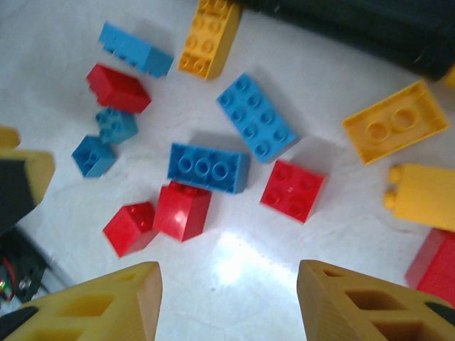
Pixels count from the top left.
If the robot kept only the right half of the image, would the yellow brick at (422, 195) still be visible?

yes

Suppose the long blue brick at (267, 135) and the yellow lego at (409, 116) trade spots. Would the long blue brick at (267, 135) then be the one farther right in the image?

yes

If the image were rotated 90 degrees counterclockwise, would the long blue brick at (267, 135) be below or above the yellow lego at (409, 116)?

below

Is 'go left' good advice for getting the gripper to the yellow brick at (422, 195), judging by the camera view?

no

